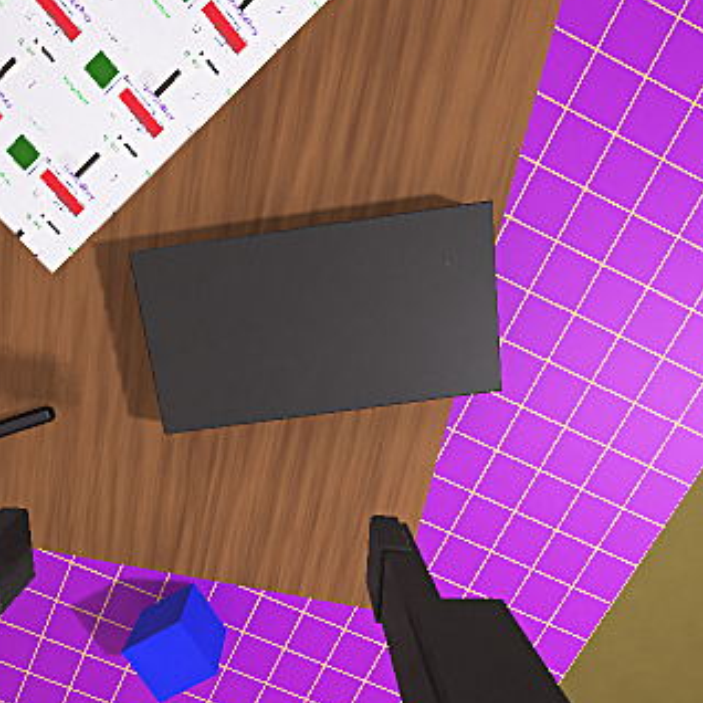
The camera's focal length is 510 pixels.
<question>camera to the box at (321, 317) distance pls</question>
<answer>9.4 inches.</answer>
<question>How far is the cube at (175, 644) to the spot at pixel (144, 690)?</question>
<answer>3.0 inches.</answer>
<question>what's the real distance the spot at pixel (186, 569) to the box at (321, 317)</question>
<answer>6.3 inches.</answer>
